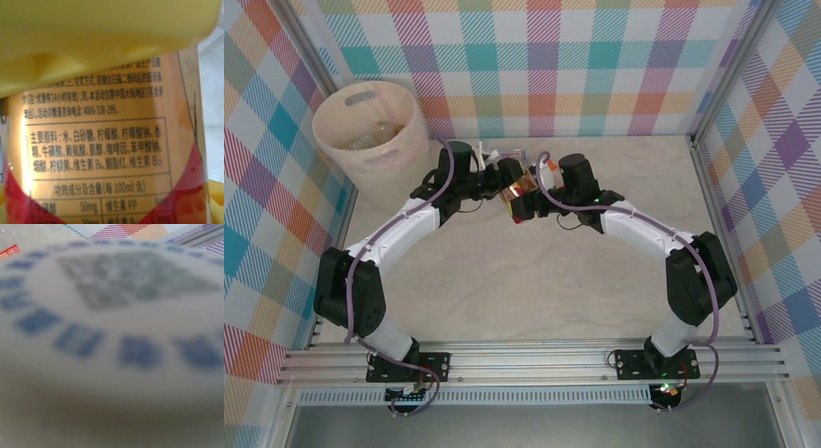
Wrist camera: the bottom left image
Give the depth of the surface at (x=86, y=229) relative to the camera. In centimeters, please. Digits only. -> 54.5
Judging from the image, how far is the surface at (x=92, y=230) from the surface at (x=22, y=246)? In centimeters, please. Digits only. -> 24.7
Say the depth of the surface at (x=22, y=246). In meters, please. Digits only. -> 0.366
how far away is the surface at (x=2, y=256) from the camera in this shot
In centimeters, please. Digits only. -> 26.9
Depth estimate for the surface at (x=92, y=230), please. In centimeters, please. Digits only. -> 55.4
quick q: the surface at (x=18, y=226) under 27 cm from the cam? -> No
